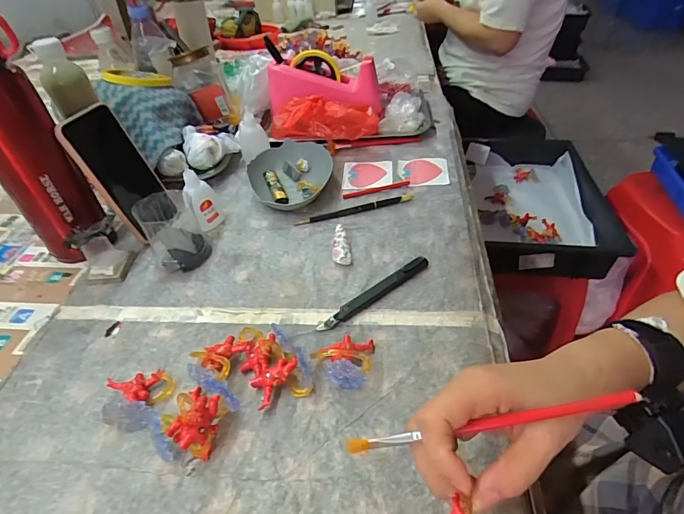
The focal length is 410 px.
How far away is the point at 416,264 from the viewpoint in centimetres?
45.3

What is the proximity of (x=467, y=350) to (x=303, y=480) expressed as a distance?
0.586 feet

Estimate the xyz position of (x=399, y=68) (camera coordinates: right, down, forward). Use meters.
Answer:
(0.106, -0.348, 0.757)

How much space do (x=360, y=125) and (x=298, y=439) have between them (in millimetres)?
483

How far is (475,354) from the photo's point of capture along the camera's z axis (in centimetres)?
37.2

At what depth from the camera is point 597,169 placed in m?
1.851

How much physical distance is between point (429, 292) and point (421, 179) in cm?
21.2

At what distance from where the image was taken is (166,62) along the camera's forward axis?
709 millimetres

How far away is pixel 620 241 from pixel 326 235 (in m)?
0.589

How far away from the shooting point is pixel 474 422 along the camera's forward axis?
0.728 ft

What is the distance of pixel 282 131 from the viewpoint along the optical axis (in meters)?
0.669

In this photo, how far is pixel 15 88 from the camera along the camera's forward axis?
408 mm

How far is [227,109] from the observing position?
70.9cm

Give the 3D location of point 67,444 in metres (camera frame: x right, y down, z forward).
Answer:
(-0.227, 0.155, 0.340)

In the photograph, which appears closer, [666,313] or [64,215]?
[666,313]

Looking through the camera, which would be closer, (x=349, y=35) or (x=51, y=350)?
(x=51, y=350)

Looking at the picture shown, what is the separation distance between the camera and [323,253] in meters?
0.495

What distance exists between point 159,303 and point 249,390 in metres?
0.164

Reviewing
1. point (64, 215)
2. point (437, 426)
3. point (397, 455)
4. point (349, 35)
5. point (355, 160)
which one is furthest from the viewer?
point (349, 35)

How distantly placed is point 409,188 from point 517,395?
38.9 cm

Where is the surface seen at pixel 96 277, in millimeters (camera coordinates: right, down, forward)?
(-286, 24, 477)

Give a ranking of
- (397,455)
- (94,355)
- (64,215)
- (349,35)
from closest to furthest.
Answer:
(397,455), (94,355), (64,215), (349,35)
